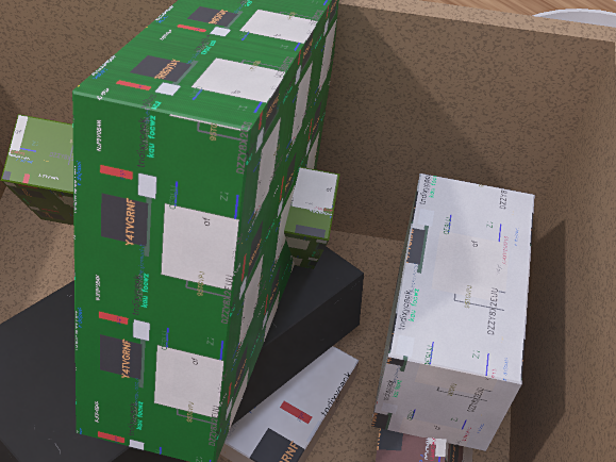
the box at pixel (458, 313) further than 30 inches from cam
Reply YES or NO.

NO

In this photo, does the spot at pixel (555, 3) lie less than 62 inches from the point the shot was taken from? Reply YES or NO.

YES

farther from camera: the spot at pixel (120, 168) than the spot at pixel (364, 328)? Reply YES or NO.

NO

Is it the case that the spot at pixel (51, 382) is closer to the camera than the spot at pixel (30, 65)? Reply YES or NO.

YES

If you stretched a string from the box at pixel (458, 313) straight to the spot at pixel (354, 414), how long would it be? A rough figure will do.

Measured point to point, the box at pixel (458, 313) and the spot at pixel (354, 414) are 7 inches apart.

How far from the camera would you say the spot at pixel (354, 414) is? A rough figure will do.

Relative to the camera, the spot at pixel (354, 414) sits at a depth of 22 inches.

